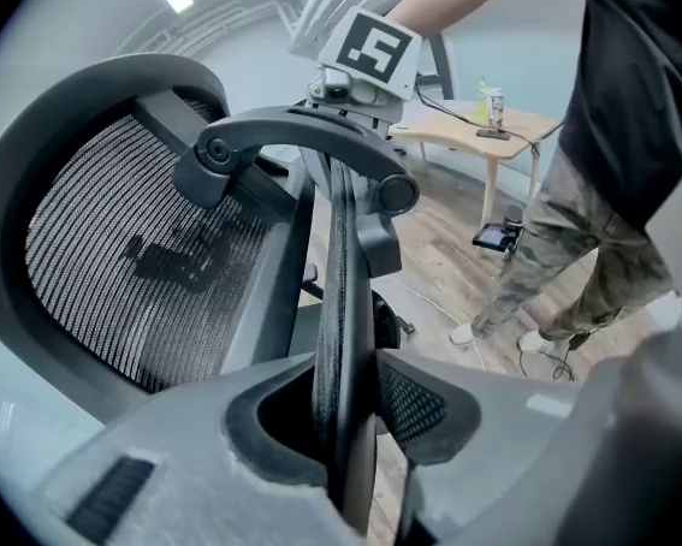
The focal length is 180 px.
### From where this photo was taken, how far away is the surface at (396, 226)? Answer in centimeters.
approximately 143.6 cm

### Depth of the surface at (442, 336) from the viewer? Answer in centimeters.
approximately 88.6 cm

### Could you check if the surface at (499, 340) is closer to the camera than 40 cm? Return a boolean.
false

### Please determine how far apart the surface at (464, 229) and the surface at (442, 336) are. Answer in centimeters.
approximately 81.8 cm

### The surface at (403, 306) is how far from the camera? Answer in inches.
approximately 42.2 in

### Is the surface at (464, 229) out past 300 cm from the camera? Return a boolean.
false

